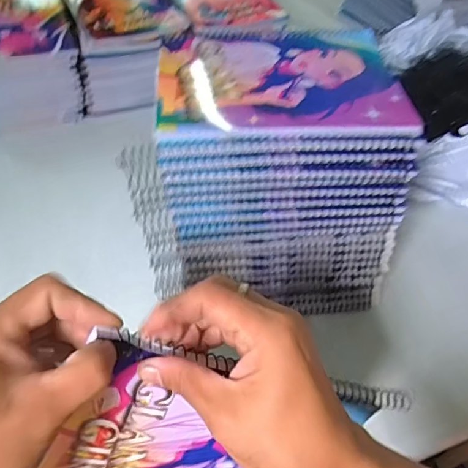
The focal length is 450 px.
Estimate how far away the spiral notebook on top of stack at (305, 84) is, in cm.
37.2
